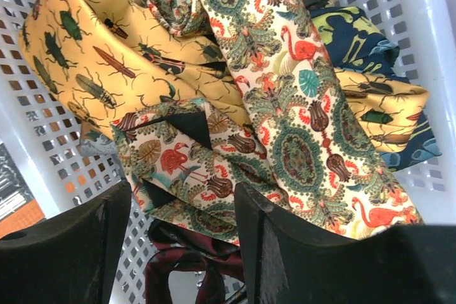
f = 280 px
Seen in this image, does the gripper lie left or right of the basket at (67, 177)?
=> right
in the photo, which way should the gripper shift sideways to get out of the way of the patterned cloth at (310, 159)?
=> left
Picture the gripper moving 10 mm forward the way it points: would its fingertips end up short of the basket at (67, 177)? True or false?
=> true
